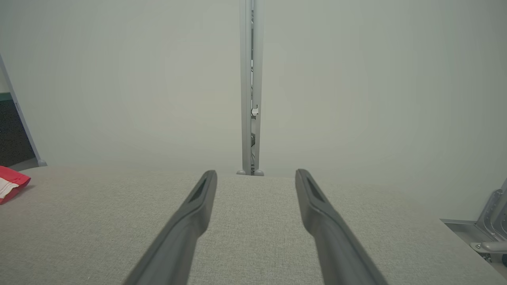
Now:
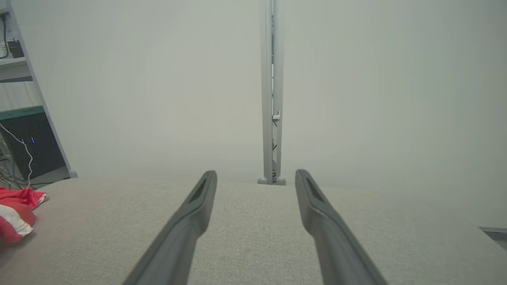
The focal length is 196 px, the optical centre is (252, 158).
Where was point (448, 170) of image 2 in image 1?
[413, 166]
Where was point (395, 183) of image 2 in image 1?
[365, 177]
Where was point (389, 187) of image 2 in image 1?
[360, 181]
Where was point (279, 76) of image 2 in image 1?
[258, 71]
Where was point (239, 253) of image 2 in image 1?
[207, 235]
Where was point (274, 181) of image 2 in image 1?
[252, 174]
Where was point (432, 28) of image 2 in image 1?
[401, 32]
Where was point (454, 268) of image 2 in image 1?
[405, 247]
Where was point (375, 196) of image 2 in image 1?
[342, 186]
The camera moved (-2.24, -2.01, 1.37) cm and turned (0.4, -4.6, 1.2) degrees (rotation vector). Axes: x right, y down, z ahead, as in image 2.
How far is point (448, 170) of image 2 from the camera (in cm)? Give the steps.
Same point in image 1: (413, 166)
Lens distortion: too large to triangulate
Estimated depth ≈ 65.4 cm
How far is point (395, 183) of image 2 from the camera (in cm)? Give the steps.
Same point in image 1: (365, 177)
Lens distortion: small
With the camera's turn undone = (365, 177) rotated by (-0.4, 4.6, -1.2) degrees = (388, 177)
Disparity in x = 388 − 395 = -7 px, too small to triangulate
Estimated depth ≈ 70.9 cm
